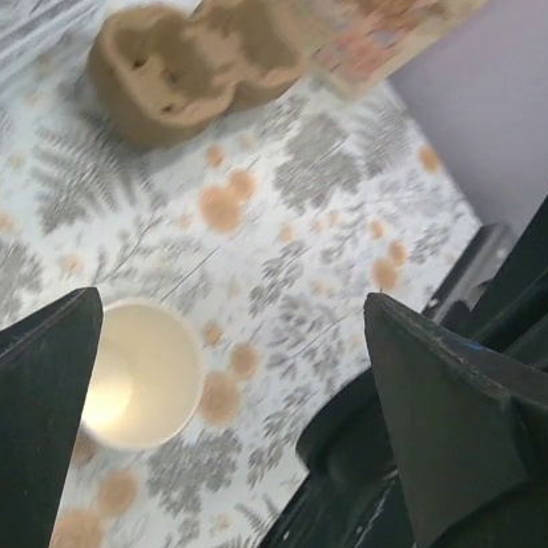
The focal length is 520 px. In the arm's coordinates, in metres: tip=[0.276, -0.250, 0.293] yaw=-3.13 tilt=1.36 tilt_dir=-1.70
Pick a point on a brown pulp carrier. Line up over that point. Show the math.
Brown pulp carrier: at (186, 63)
Where the gripper would land: (18, 406)
Error right in the picture ≈ 0.072 m
Error up in the picture ≈ 0.284 m
Picture right, in the arm's axes = (cos(yaw), sin(yaw)) = (cos(-3.13), sin(-3.13)) = (-1.000, -0.012)
Picture up, in the arm's axes = (-sin(yaw), cos(yaw)) = (0.012, -1.000)
Move = error right · picture right + error up · picture up = 0.072 · (-1.000, -0.012) + 0.284 · (0.012, -1.000) = (-0.069, -0.285) m
Target = tip + move = (0.276, -0.250) + (-0.069, -0.285) = (0.207, -0.535) m
Length of the move = √((-0.069)² + (-0.285)²) = 0.293 m
Already lined up (within 0.02 m)? 0.293 ≥ 0.02, so no
